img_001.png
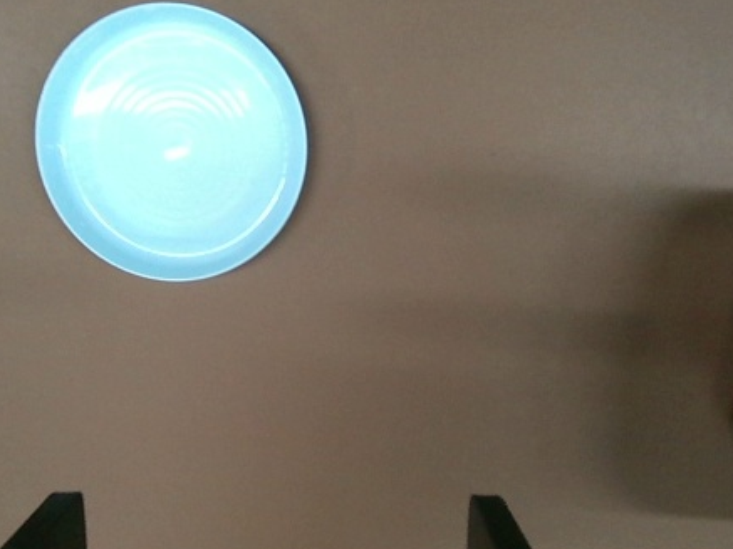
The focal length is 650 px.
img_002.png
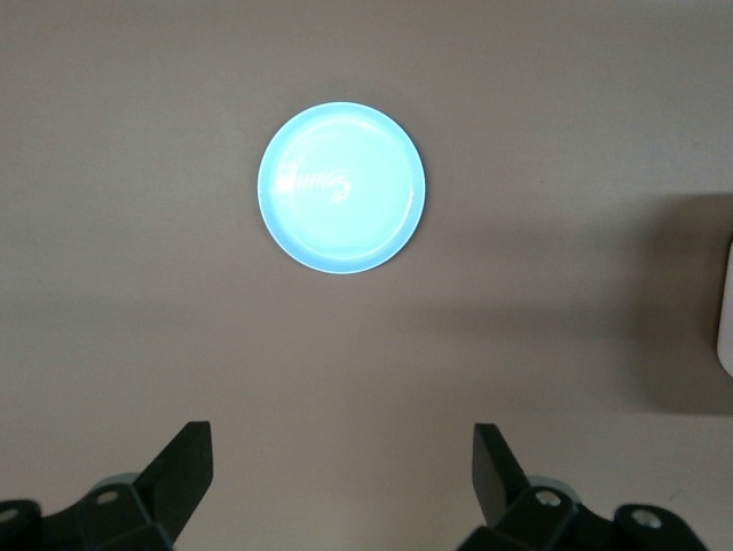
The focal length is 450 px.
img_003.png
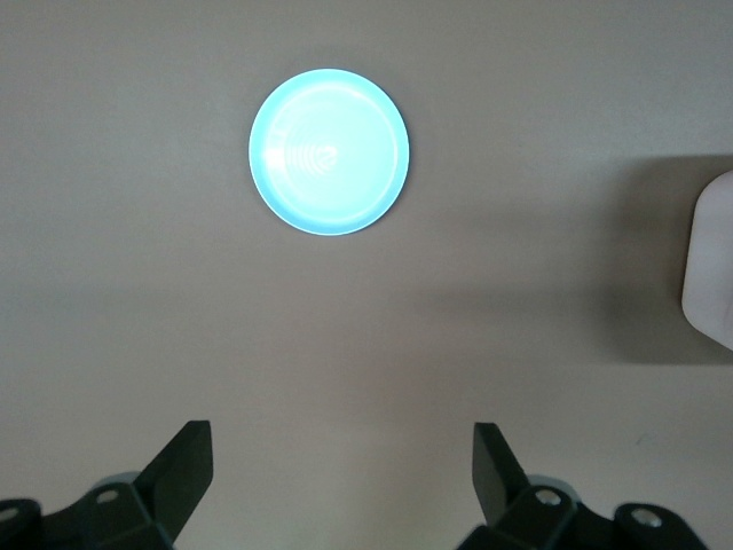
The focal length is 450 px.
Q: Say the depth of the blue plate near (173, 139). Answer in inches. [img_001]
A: 17.9 inches
